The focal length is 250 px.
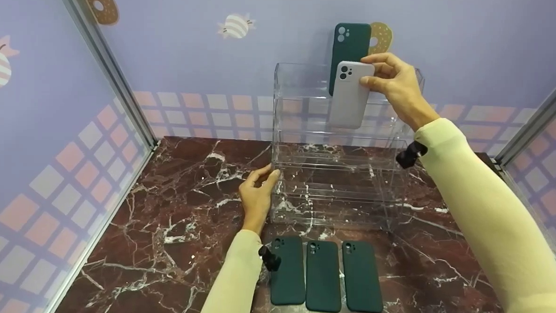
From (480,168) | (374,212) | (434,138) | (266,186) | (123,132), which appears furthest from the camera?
(123,132)

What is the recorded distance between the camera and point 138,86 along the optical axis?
76.3 centimetres

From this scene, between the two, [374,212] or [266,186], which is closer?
[266,186]

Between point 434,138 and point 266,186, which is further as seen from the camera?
point 266,186

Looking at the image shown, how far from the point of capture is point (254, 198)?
53.6 centimetres

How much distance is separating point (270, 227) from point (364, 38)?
48.8 cm

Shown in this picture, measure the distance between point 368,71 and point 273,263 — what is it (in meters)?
0.426

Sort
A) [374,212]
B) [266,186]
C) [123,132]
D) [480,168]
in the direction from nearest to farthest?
1. [480,168]
2. [266,186]
3. [374,212]
4. [123,132]

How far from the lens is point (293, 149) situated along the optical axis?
0.830m

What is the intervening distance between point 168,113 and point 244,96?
0.276m

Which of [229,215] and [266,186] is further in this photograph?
[229,215]

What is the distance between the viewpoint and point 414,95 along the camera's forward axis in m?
0.427

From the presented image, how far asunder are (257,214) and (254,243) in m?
0.060

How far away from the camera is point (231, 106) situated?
776 mm

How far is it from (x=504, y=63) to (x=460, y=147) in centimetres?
49.1

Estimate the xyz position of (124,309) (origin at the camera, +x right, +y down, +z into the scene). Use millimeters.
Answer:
(-317, 317, 518)

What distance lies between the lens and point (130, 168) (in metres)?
0.825

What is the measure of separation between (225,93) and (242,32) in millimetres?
193

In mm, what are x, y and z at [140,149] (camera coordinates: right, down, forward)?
(-476, -25, 867)

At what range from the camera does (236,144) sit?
0.854 m

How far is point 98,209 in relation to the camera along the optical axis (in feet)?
2.337

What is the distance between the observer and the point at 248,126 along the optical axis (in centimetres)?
82.9

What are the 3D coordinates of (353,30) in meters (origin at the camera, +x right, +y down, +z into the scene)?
(0.154, -0.259, 0.501)
